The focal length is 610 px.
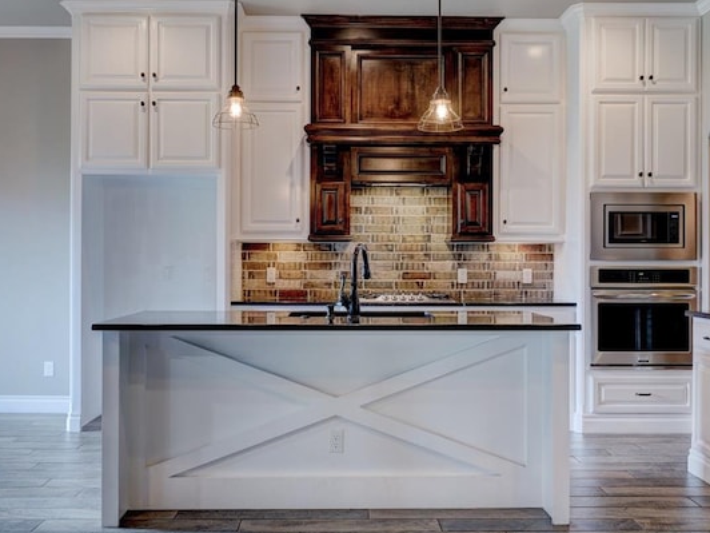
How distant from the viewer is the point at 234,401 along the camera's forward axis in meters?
2.92

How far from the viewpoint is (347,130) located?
4696 millimetres

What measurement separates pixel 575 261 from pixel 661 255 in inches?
24.3

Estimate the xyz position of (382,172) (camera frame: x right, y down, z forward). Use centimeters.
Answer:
(22, -74, 480)

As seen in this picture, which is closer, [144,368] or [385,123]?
[144,368]

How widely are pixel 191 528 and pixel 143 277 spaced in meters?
2.70

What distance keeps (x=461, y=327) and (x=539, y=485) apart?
93 centimetres

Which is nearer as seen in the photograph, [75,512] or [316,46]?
[75,512]

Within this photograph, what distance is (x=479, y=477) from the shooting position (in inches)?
116

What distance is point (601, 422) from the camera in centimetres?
451

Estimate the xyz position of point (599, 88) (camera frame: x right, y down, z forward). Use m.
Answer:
(1.85, -1.34, 4.61)

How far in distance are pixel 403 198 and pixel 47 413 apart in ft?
11.2

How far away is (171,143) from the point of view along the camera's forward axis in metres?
4.51

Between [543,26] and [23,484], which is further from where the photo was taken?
[543,26]

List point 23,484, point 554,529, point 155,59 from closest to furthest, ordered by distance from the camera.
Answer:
point 554,529 → point 23,484 → point 155,59

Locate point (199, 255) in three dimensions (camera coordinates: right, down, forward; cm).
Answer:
(-129, -9, 502)

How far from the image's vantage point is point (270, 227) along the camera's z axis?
4782mm

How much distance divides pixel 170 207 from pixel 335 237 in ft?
4.58

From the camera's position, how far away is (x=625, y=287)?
4576 mm

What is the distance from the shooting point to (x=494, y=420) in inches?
116

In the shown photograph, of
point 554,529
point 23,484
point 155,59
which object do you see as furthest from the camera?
point 155,59

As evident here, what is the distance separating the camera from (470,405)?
2.94 m

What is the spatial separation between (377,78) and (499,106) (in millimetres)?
1003
